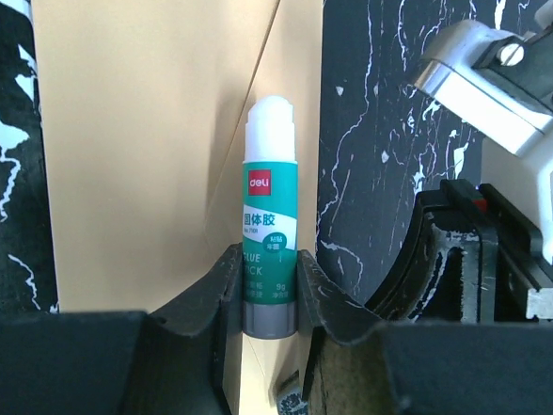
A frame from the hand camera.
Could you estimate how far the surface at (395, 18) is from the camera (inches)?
7.6 inches, roughly.
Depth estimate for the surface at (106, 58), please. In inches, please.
About 4.5 inches from the camera.
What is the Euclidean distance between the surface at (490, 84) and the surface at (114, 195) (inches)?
It's about 4.8 inches.
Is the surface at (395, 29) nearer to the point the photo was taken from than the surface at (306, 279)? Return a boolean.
false
